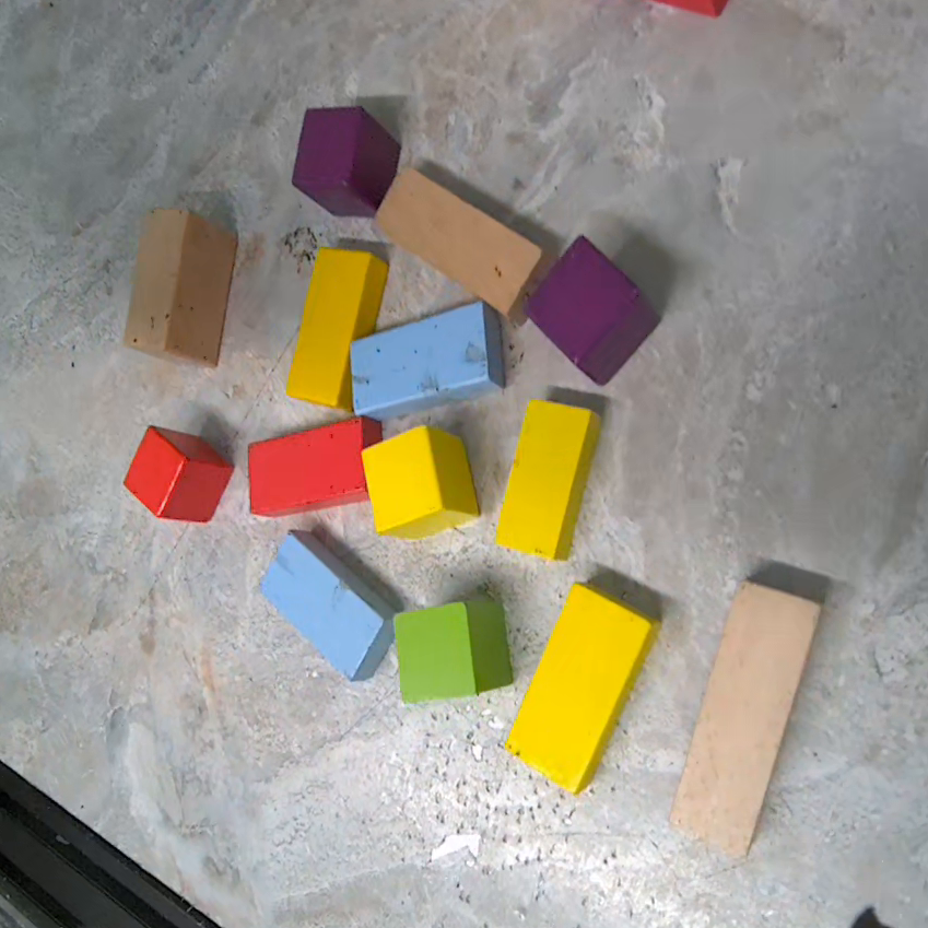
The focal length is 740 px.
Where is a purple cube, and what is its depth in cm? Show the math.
Pixel: (592, 310)
Edges: (550, 273), (634, 351)
Span in the image = sqrt((634 - 550)^2 + (351 - 273)^2) = 115 px
Real span: about 3.8 cm
Distance = focal length * real span / span in the image = 740 * 3.8 / 115 = 24.5 cm
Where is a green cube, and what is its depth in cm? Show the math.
Pixel: (455, 638)
Edges: (399, 657), (507, 643)
Span in the image = sqrt((507 - 399)^2 + (657 - 643)^2) = 109 px
Real span: about 3.9 cm
Distance = focal length * real span / span in the image = 740 * 3.9 / 109 = 26.5 cm
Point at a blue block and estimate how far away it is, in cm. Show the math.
Pixel: (418, 365)
Edges: (353, 382), (502, 342)
Span in the image = sqrt((502 - 353)^2 + (382 - 342)^2) = 154 px
Real span: about 6.1 cm
Distance = focal length * real span / span in the image = 740 * 6.1 / 154 = 29.3 cm
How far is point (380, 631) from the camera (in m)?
0.286
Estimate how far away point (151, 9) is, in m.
0.383
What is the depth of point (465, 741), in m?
0.279
